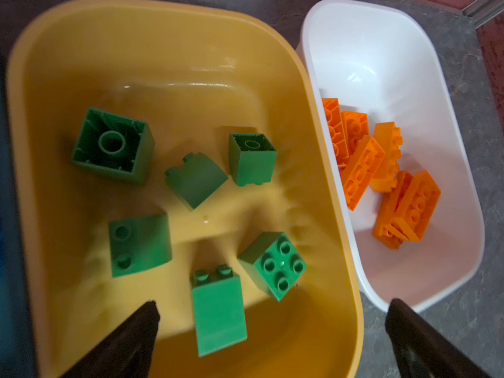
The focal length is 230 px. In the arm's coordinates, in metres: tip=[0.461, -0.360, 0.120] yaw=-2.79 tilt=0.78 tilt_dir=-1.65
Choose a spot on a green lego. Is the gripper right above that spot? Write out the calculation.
Green lego: at (271, 261)
Spot straight below the gripper: (230, 285)
Error right in the picture ≈ 0.026 m
Error up in the picture ≈ 0.014 m
Picture right, in the arm's axes = (cos(yaw), sin(yaw)) = (cos(-2.79), sin(-2.79)) = (-0.939, -0.344)
Picture up, in the arm's axes = (-sin(yaw), cos(yaw)) = (0.344, -0.939)
Move = error right × picture right + error up × picture up = 0.026 × (-0.939, -0.344) + 0.014 × (0.344, -0.939) = (-0.020, -0.022) m
New position = tip + move = (0.461, -0.360) + (-0.020, -0.022) = (0.441, -0.382) m
Length of the move = √((-0.020)² + (-0.022)²) = 0.030 m
Lined up (within 0.02 m)? 0.030 ≥ 0.02, so no
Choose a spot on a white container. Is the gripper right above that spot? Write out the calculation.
White container: at (366, 50)
Spot straight below the gripper: (230, 285)
Error right in the picture ≈ 0.146 m
Error up in the picture ≈ 0.218 m
Picture right, in the arm's axes = (cos(yaw), sin(yaw)) = (cos(-2.79), sin(-2.79)) = (-0.939, -0.344)
Picture up, in the arm's axes = (-sin(yaw), cos(yaw)) = (0.344, -0.939)
Move = error right × picture right + error up × picture up = 0.146 × (-0.939, -0.344) + 0.218 × (0.344, -0.939) = (-0.062, -0.255) m
New position = tip + move = (0.461, -0.360) + (-0.062, -0.255) = (0.399, -0.615) m
Length of the move = √((-0.062)² + (-0.255)²) = 0.262 m
Lined up (within 0.02 m)? 0.262 ≥ 0.02, so no
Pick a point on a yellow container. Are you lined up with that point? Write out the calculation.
Yellow container: at (195, 70)
Spot straight below the gripper: (230, 285)
Error right in the picture ≈ -0.031 m
Error up in the picture ≈ 0.151 m
Picture right, in the arm's axes = (cos(yaw), sin(yaw)) = (cos(-2.79), sin(-2.79)) = (-0.939, -0.344)
Picture up, in the arm's axes = (-sin(yaw), cos(yaw)) = (0.344, -0.939)
Move = error right × picture right + error up × picture up = -0.031 × (-0.939, -0.344) + 0.151 × (0.344, -0.939) = (0.081, -0.131) m
New position = tip + move = (0.461, -0.360) + (0.081, -0.131) = (0.542, -0.491) m
Length of the move = √(0.081² + (-0.131)²) = 0.154 m
Lined up (within 0.02 m)? 0.154 ≥ 0.02, so no
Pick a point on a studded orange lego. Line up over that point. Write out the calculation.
Studded orange lego: at (386, 134)
Spot straight below the gripper: (230, 285)
Error right in the picture ≈ 0.162 m
Error up in the picture ≈ 0.126 m
Picture right, in the arm's axes = (cos(yaw), sin(yaw)) = (cos(-2.79), sin(-2.79)) = (-0.939, -0.344)
Picture up, in the arm's axes = (-sin(yaw), cos(yaw)) = (0.344, -0.939)
Move = error right × picture right + error up × picture up = 0.162 × (-0.939, -0.344) + 0.126 × (0.344, -0.939) = (-0.109, -0.174) m
New position = tip + move = (0.461, -0.360) + (-0.109, -0.174) = (0.352, -0.534) m
Length of the move = √((-0.109)² + (-0.174)²) = 0.205 m
Already lined up (within 0.02 m)? 0.205 ≥ 0.02, so no
